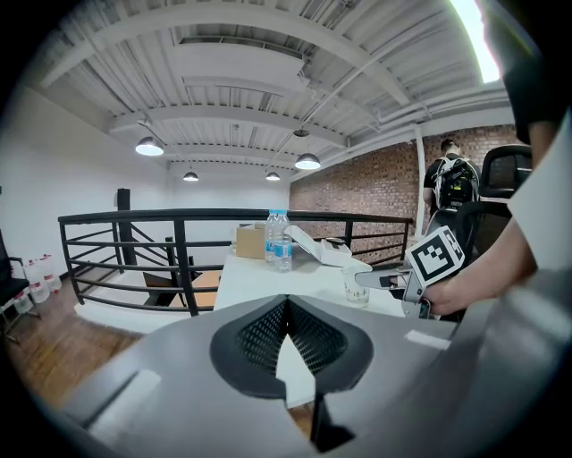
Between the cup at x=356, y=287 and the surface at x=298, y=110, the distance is 313 centimetres.
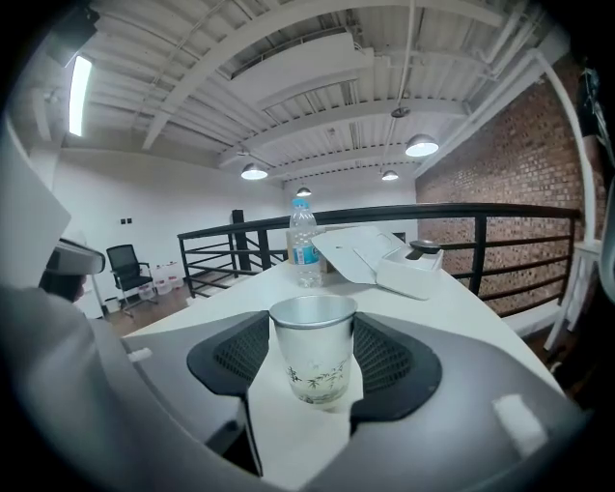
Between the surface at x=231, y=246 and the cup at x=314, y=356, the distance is 261 centimetres.
